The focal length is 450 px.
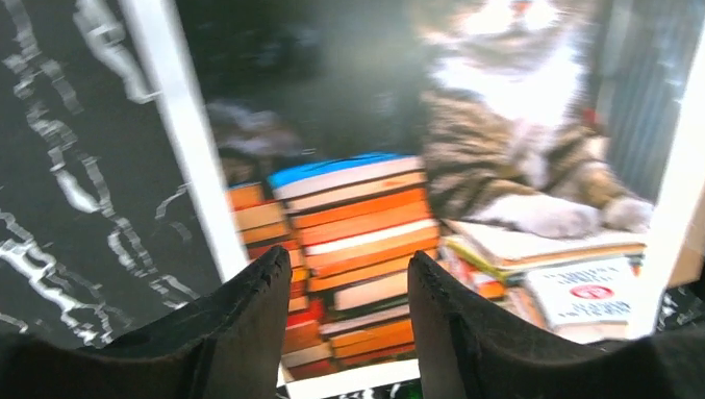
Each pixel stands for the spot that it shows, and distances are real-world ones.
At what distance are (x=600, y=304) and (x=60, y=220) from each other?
37.6cm

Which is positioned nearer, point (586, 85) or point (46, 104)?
point (46, 104)

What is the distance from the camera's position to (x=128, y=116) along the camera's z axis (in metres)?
0.219

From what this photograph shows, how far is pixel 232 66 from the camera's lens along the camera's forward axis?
0.212m

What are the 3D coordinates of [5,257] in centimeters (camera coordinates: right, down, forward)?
(-19.5, 3.3, 25.1)

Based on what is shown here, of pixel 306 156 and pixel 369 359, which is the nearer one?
pixel 306 156

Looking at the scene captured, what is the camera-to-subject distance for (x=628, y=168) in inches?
11.09

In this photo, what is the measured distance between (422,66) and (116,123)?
0.154 metres

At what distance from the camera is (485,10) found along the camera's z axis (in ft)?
0.708

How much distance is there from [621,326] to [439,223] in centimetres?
20.8

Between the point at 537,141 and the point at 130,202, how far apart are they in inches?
9.10

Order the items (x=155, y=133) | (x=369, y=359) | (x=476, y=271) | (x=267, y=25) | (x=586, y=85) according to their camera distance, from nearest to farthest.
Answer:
(x=267, y=25) < (x=155, y=133) < (x=586, y=85) < (x=476, y=271) < (x=369, y=359)

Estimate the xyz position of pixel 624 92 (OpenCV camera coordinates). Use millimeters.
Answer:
(153, -60, 252)

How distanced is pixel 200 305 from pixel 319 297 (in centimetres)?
21.2

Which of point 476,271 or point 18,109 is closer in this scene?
point 18,109

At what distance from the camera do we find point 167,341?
72 millimetres

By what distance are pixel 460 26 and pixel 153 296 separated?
238 millimetres

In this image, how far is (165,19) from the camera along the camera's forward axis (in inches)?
7.77

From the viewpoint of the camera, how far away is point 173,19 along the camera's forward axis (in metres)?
0.198

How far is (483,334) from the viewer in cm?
7.7

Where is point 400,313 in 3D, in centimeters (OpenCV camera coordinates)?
(3.4, 8.1, 32.1)

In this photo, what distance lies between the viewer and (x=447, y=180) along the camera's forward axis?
266 mm

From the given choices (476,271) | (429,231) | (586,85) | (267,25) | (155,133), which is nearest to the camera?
(267,25)
